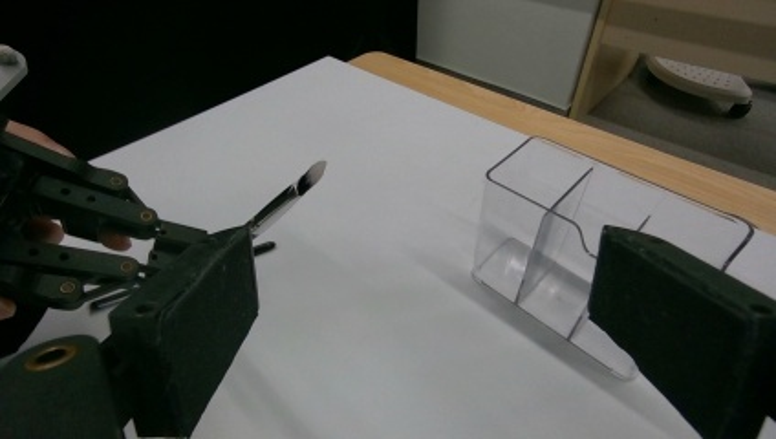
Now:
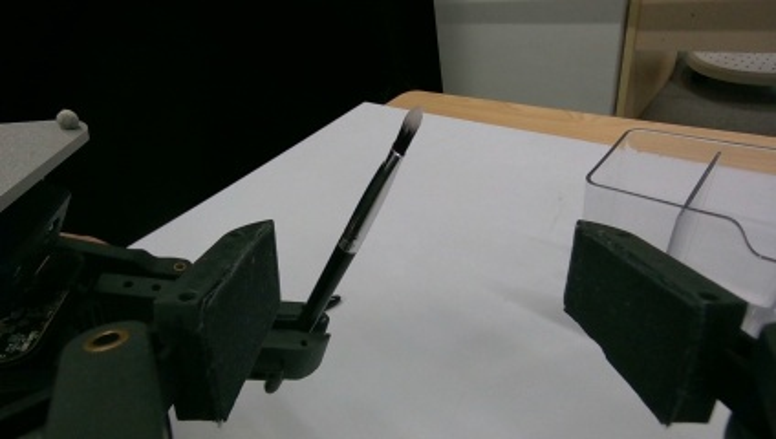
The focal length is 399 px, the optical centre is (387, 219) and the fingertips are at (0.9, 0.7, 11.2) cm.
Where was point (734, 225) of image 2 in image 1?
[577, 229]
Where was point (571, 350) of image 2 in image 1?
[461, 310]
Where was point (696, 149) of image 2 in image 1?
[575, 162]
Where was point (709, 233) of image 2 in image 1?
[562, 232]
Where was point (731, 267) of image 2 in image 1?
[573, 259]
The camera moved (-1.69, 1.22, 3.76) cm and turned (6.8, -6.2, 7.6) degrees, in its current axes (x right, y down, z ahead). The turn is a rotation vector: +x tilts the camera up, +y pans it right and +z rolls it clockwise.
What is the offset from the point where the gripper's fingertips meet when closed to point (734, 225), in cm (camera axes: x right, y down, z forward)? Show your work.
In image 1: (577, 229)
Lens distortion: small
Without the rotation = (577, 229) rotated by (-6.8, 6.2, -7.6) degrees = (637, 249)
Disparity in x = 637 - 734 = -97 px
Pixels from centre = 637 - 387 = 250 px
Depth = (focal length · move right - pixels from centre · move ahead) / disparity = (399 · (-1.69) - 250 · 3.76) / (-97) = (-674.31 - 940) / (-97) = -1614.31 / (-97) = 16.6 cm
Right of the camera ≈ 14.6 cm
Down from the camera ≈ 0.3 cm
Offset = (right, down, depth) - fingertips = (14.6, 0.3, 16.6) - (0.9, 0.7, 11.2) = (13.7, -0.4, 5.4) cm
Is that point where the fingertips would close? no
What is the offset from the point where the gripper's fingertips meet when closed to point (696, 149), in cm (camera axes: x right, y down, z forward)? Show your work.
In image 1: (575, 162)
Lens distortion: small
Without the rotation = (575, 162) rotated by (-6.8, 6.2, -7.6) degrees = (621, 179)
Disparity in x = 621 - 696 = -75 px
Pixels from centre = 621 - 387 = 234 px
Depth = (focal length · move right - pixels from centre · move ahead) / disparity = (399 · (-1.69) - 234 · 3.76) / (-75) = (-674.31 - 879.84) / (-75) = -1554.15 / (-75) = 20.7 cm
Right of the camera ≈ 16.2 cm
Down from the camera ≈ -3.7 cm
Offset = (right, down, depth) - fingertips = (16.2, -3.7, 20.7) - (0.9, 0.7, 11.2) = (15.3, -4.4, 9.5) cm
Is that point where the fingertips would close? no
